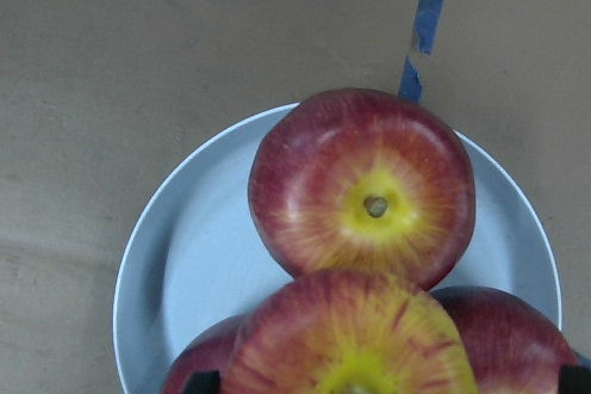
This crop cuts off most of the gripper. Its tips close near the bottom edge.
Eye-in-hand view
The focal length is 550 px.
Prompt: how much do we shift the wrist sideways to center the fingers on the plate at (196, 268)
Use a full sentence.
Response: The arm's lateral step to align the jaws with the plate is 7.7 cm to the left.

Prompt: What's the approach-axis offset to the apple at (360, 182) from the fingertips? Use a full sentence.
Response: Moving straight along its axis, the tool tip reaches the level of the apple at (360, 182) after 1.6 cm.

Prompt: Teleop check — nudging the hand 4 cm forward, would it still be short of the plate? Return a boolean.
Response: true

Prompt: Operator here: in the gripper camera, should I jog up or down to aim at the plate? Use a full sentence.
Response: In the camera picture, the jaws need to travel toward the plate by going up.

Prompt: How far vertically does the apple at (360, 182) sit from the gripper's forward line, in the gripper's own frame? Use a full sentence.
Response: The up/down offset of the apple at (360, 182) from the tool axis, in the gripper frame, is 5.7 cm up.

